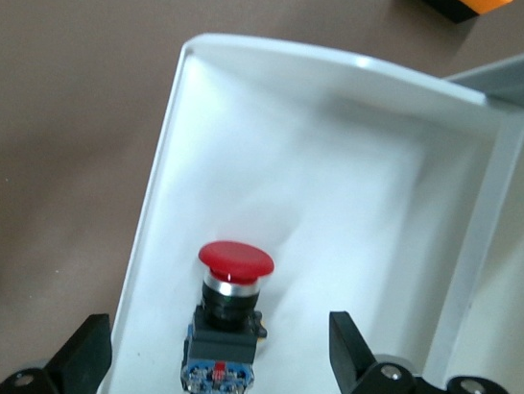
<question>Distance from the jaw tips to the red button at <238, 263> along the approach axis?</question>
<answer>Roughly 1.8 centimeters ahead of the tips.</answer>
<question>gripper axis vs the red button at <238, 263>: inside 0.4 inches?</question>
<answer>no</answer>
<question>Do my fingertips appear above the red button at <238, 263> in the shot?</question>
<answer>No.</answer>
